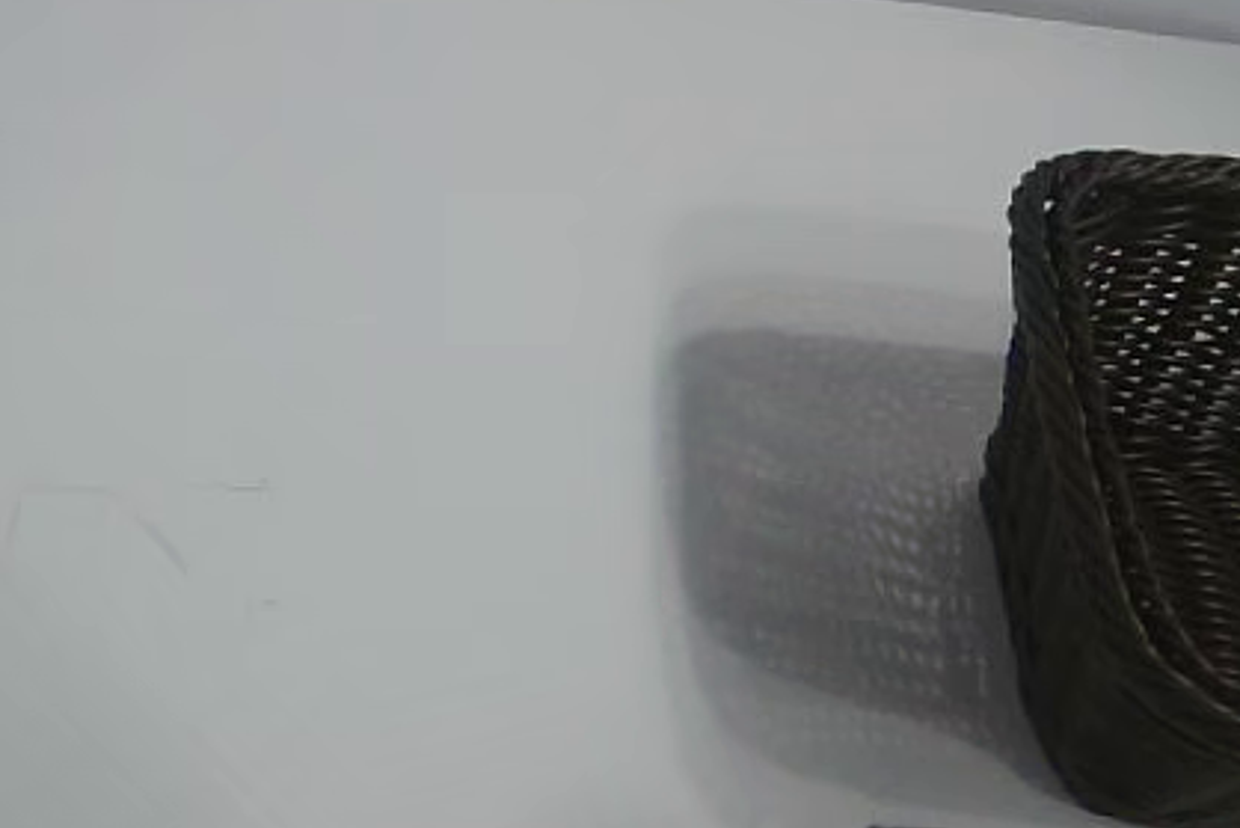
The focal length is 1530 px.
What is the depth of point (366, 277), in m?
0.51
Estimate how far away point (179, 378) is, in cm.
48.0
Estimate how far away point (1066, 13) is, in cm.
69.3
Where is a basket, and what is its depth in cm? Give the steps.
Position in the image: (1179, 476)
Endpoints: (1152, 155), (1152, 826)
Span in the image = 826 − 155 = 671 px
Physical span ≈ 19.5 cm
Depth = focal length × physical span ÷ span in the image = 1530 × 19.5 ÷ 671 = 44.5 cm
